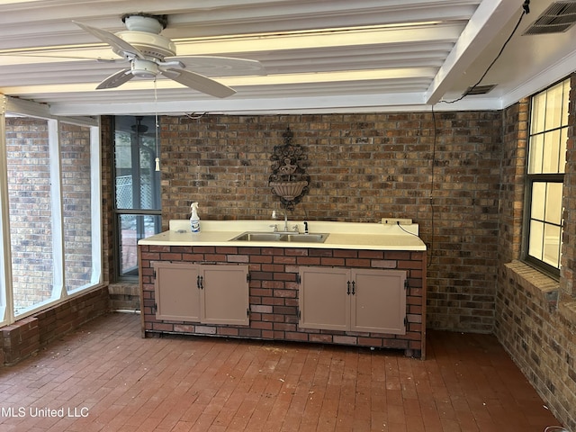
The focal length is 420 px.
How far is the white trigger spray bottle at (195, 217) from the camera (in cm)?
438.7
